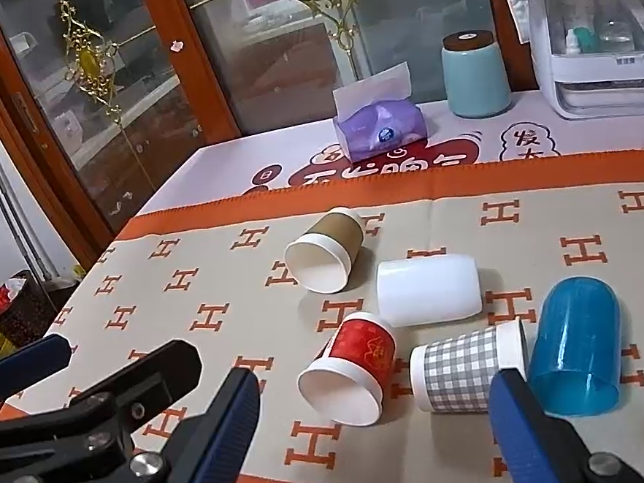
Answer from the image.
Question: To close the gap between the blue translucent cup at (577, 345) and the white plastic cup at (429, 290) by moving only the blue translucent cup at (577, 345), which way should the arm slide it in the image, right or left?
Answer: left

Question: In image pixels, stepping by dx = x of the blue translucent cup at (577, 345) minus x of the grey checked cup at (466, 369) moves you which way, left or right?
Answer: right

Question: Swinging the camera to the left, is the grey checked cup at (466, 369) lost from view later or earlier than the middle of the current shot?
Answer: earlier

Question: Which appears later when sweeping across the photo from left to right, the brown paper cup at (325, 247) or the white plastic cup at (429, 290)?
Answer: the white plastic cup

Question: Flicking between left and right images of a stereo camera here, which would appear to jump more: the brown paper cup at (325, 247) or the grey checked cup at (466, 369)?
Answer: the grey checked cup

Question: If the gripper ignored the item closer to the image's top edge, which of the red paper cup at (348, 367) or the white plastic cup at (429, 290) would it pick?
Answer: the red paper cup

